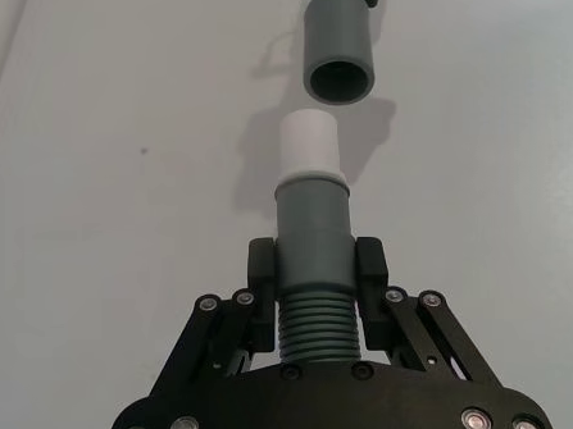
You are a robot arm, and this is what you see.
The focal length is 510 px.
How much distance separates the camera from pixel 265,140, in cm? 35.9 cm.
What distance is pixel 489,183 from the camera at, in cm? 30.2 cm.
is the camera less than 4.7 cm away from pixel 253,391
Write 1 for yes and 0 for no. 0
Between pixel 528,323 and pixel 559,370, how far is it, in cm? 2.6 cm.
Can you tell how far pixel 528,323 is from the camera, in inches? 10.2 in.
